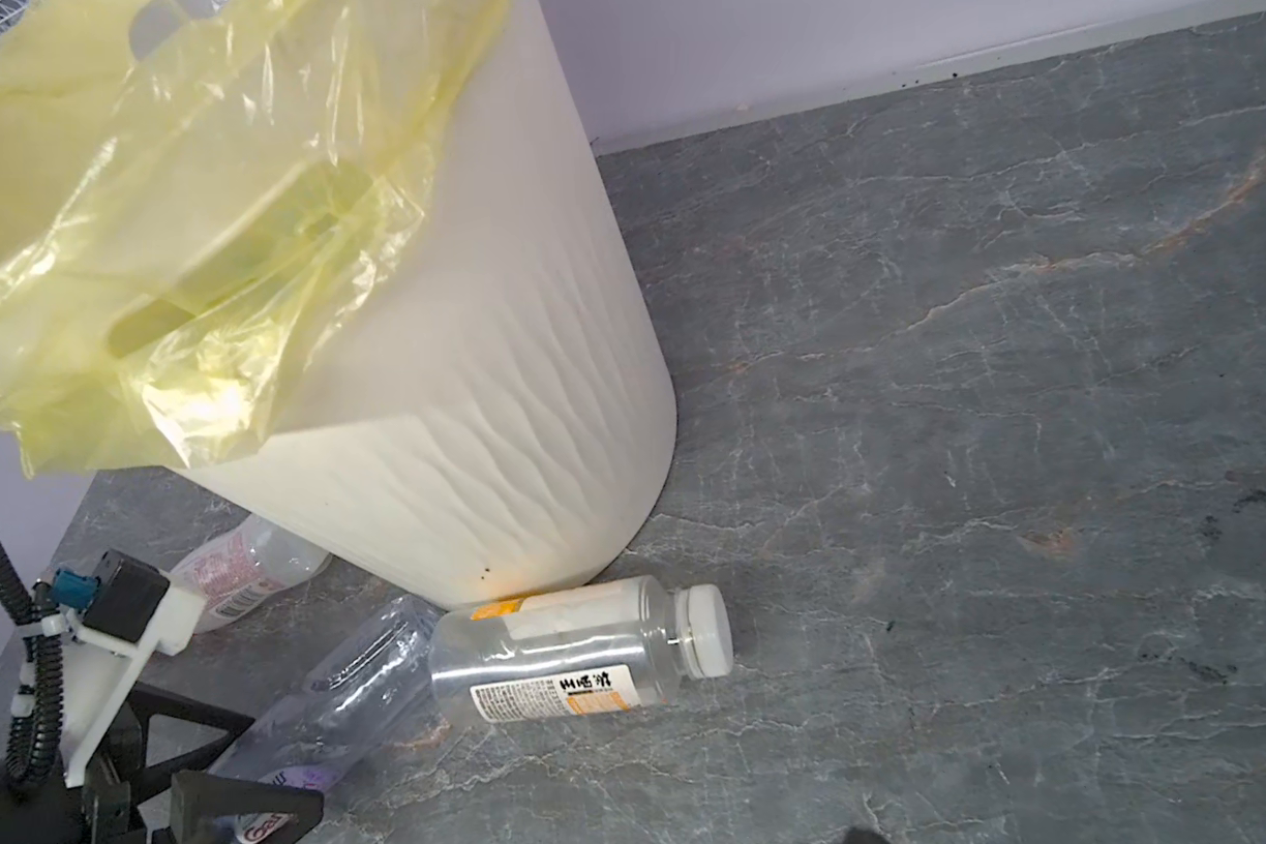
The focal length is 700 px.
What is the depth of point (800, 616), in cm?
34.4
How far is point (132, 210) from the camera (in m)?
0.16
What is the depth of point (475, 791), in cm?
37.8
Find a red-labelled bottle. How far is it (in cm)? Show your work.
Location: (233, 564)
Opposite edges: (228, 530), (266, 599)
Size in the image = √((266 - 228)² + (599 - 530)²) = 79 px
True size ≈ 5.0 cm
Depth = focal length · true size / size in the image = 700 · 5.0 / 79 = 44.3 cm
